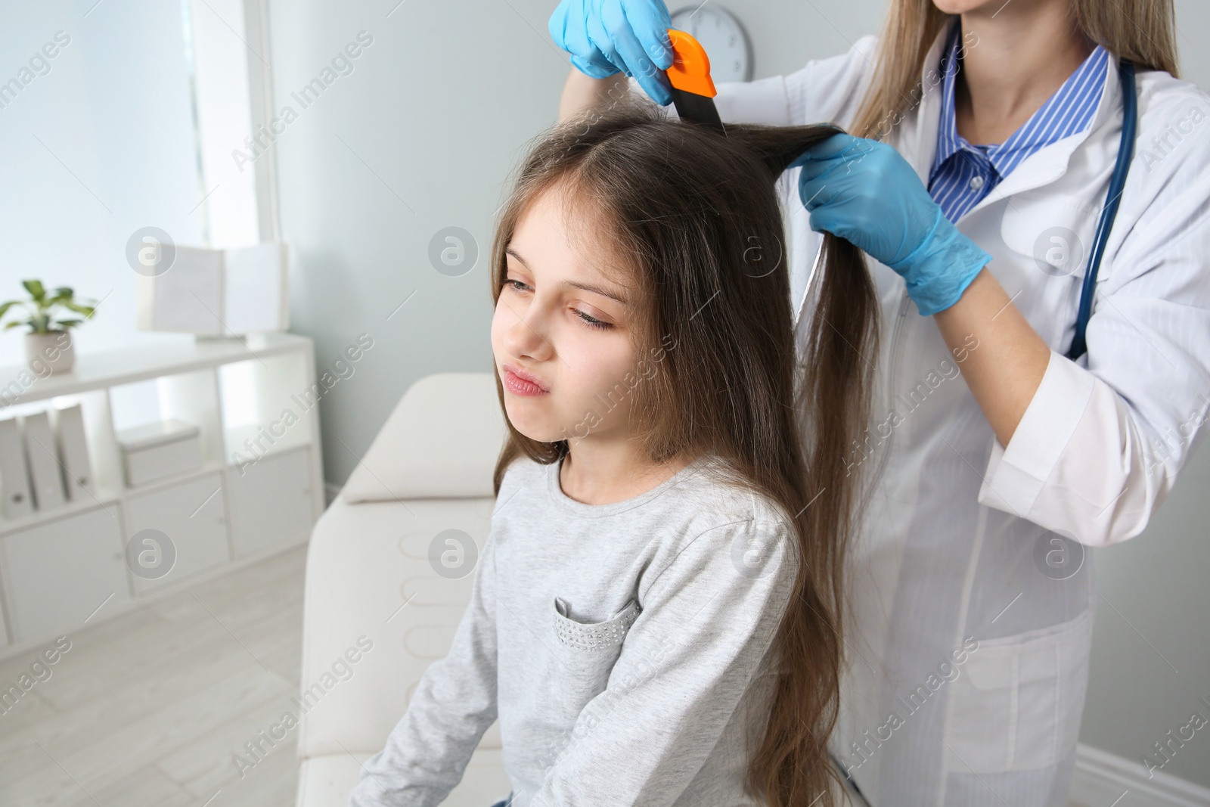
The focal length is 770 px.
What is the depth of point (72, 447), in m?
2.150
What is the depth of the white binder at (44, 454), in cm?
209.2
